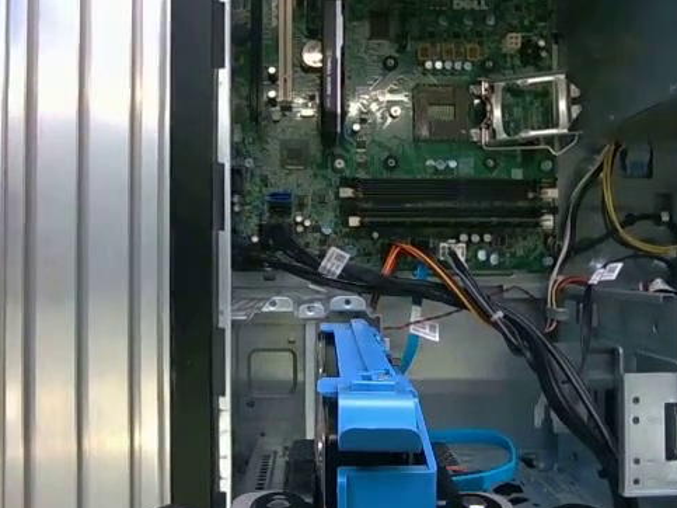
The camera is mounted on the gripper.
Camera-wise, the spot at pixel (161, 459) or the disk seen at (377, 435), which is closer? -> The disk seen at (377, 435)
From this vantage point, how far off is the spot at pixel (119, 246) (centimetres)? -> 41.9 centimetres
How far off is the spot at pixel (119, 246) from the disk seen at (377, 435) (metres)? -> 0.347 metres
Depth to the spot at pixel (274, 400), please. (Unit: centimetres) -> 42.1 centimetres
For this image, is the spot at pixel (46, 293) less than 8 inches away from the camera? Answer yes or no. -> No
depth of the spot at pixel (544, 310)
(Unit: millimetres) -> 422 millimetres
